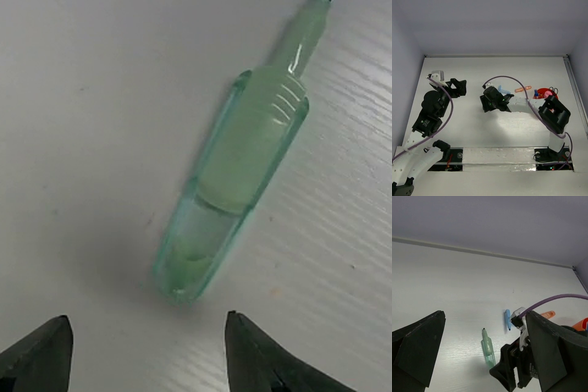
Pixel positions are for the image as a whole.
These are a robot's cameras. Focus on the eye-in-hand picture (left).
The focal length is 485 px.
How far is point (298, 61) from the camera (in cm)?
15.5
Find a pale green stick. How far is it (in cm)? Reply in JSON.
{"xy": [243, 171], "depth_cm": 15.9}
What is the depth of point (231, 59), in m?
0.16
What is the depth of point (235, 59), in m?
0.16
